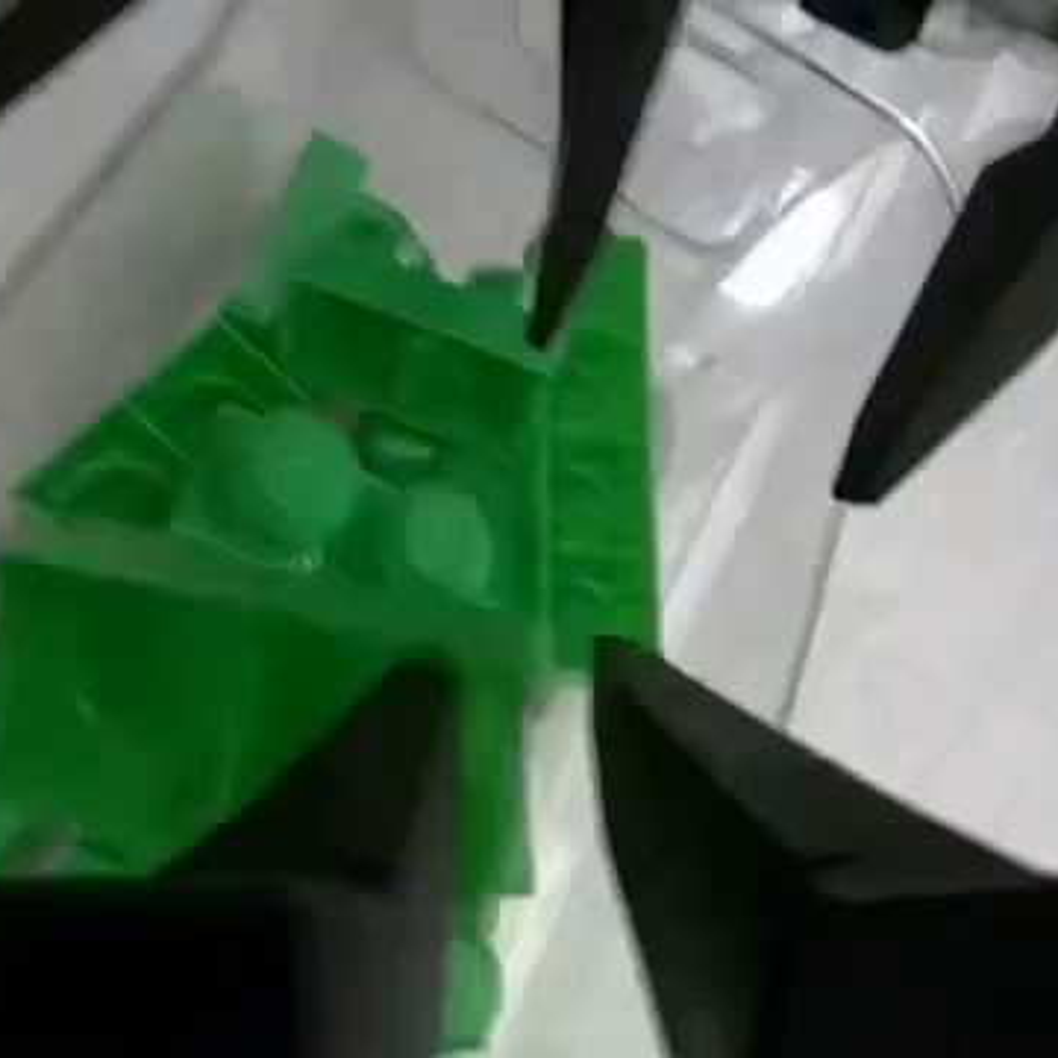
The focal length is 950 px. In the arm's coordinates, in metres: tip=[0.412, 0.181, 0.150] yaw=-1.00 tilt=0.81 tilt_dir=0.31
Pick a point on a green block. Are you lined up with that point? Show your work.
Green block: at (592, 501)
Spot straight below the gripper: (317, 832)
Offset right in the image: about 0.057 m
Offset up in the image: about 0.075 m
Image right, in the arm's axes = (cos(yaw), sin(yaw)) = (cos(-1.00), sin(-1.00)) = (0.540, -0.841)
Image up, in the arm's axes = (-sin(yaw), cos(yaw)) = (0.841, 0.540)
Move = offset right * image right + offset up * image up = 0.057 * (0.540, -0.841) + 0.075 * (0.841, 0.540) = (0.094, -0.007) m
New position = tip + move = (0.412, 0.181) + (0.094, -0.007) = (0.506, 0.174) m
Length of the move = sqrt(0.094^2 + (-0.007)^2) = 0.094 m
Lined up (within 0.02 m)? 0.094 >= 0.02, so no
